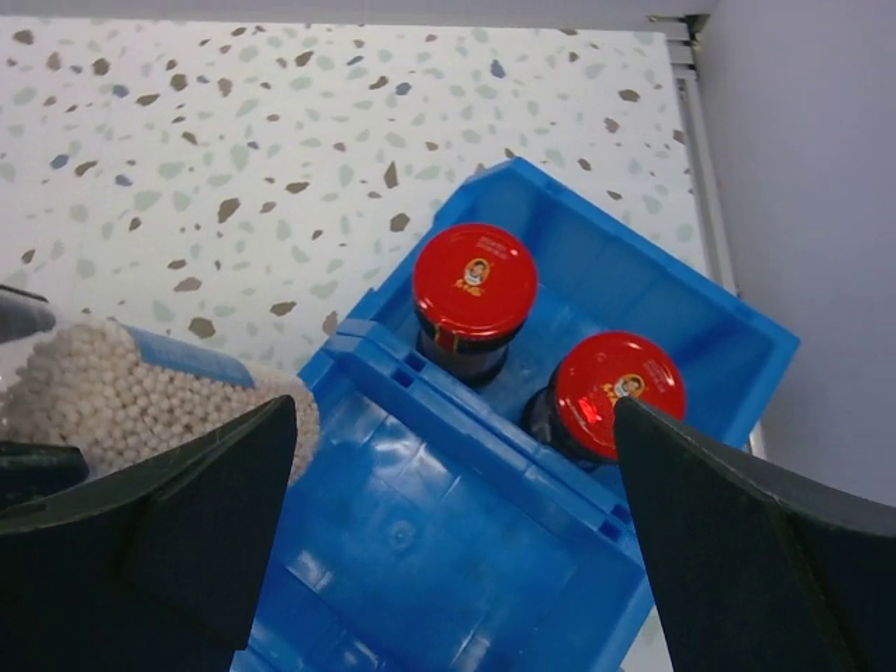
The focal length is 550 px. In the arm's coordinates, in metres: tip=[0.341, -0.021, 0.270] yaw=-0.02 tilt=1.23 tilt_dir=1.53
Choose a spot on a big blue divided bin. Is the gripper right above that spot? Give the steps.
Big blue divided bin: pixel (443, 545)
Spot straight below the gripper: (444, 494)
Gap right in the image ≈ 0.000 m
Gap up in the image ≈ -0.034 m
Image right, in the arm's axes = (cos(yaw), sin(yaw)) = (cos(-0.02), sin(-0.02)) = (1.000, -0.020)
Image up, in the arm's axes = (-sin(yaw), cos(yaw)) = (0.020, 1.000)
Move = gap right × image right + gap up × image up = 0.000 × (1.000, -0.020) + (-0.034) × (0.020, 1.000) = (-0.001, -0.034) m
Goal = tip + move = (0.341, -0.021) + (-0.001, -0.034) = (0.340, -0.055) m
Length of the move = √((-0.001)² + (-0.034)²) = 0.034 m
Lined up (within 0.02 m)? 0.034 ≥ 0.02, so no
